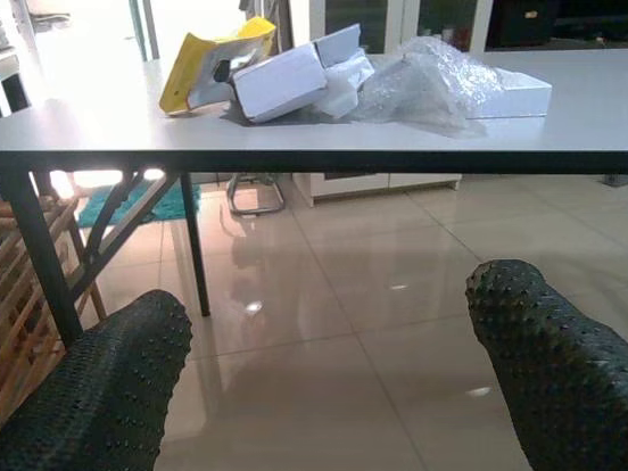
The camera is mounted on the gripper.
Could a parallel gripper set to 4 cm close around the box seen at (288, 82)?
no
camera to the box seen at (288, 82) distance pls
about 49 cm
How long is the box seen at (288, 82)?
about 9 cm
